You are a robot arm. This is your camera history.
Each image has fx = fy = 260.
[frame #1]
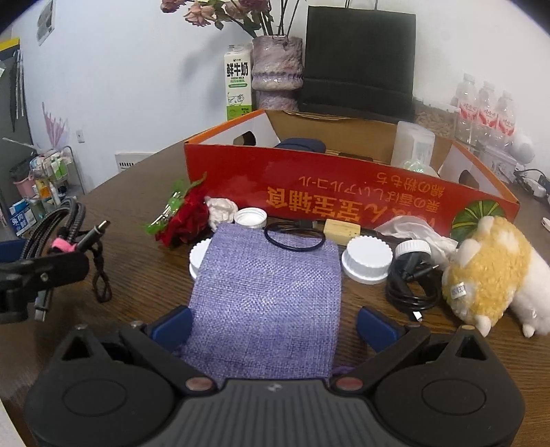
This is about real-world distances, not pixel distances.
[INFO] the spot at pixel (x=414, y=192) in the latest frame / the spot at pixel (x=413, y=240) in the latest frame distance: 0.041m.
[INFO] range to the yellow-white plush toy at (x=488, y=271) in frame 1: 0.122m.
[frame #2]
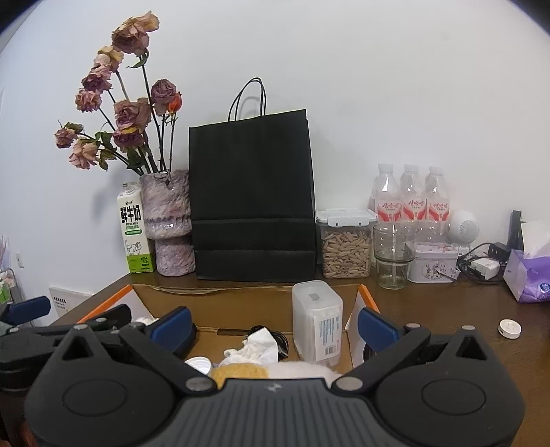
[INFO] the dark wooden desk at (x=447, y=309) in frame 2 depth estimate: 0.344m.
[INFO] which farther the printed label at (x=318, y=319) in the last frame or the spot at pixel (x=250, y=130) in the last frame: The spot at pixel (x=250, y=130) in the last frame.
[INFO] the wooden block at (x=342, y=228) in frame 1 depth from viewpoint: 0.219m.
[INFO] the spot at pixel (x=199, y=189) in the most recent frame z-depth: 0.508m.
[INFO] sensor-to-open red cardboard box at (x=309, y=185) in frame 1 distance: 0.216m.
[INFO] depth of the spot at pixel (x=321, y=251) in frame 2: 0.528m.
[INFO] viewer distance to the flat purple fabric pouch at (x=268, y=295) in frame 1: 0.166m.
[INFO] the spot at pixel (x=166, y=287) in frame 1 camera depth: 0.183m.
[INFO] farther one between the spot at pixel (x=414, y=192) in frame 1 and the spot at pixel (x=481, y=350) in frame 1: The spot at pixel (x=414, y=192) in frame 1.
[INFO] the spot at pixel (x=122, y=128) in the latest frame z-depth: 0.388m.
